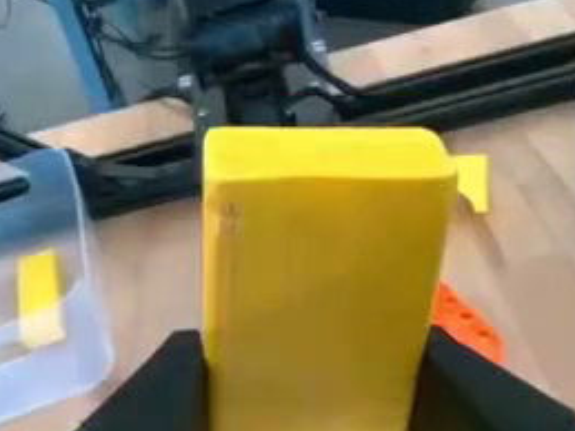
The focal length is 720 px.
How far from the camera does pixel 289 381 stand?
3.69 inches

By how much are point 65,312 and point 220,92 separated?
0.915ft

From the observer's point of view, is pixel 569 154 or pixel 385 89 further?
pixel 385 89

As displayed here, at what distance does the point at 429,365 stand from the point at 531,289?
1.268ft

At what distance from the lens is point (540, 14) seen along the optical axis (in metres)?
0.717

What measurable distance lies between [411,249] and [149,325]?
0.432 meters

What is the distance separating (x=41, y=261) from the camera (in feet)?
1.806

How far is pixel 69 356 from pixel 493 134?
14.67 inches

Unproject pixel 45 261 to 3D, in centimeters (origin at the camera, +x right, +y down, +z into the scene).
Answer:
(-19.0, 3.6, 54.8)

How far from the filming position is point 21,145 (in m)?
0.568

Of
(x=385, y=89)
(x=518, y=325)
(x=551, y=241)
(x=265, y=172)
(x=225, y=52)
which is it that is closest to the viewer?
(x=265, y=172)

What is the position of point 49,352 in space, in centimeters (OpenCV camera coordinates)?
(-14.7, 8.4, 43.0)

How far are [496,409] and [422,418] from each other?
0.016 m

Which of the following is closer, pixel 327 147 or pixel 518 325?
pixel 327 147

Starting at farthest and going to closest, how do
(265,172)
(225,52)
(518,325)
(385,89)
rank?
(385,89)
(225,52)
(518,325)
(265,172)

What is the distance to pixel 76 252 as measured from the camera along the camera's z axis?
562mm

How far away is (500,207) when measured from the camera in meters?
0.523

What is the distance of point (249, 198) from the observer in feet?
0.271

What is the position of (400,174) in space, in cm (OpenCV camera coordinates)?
(1.3, -0.5, 8.3)

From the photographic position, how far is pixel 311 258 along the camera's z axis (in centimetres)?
8.6

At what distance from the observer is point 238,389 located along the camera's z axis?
3.69 inches

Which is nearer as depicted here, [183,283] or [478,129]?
[183,283]

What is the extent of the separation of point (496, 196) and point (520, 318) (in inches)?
4.76
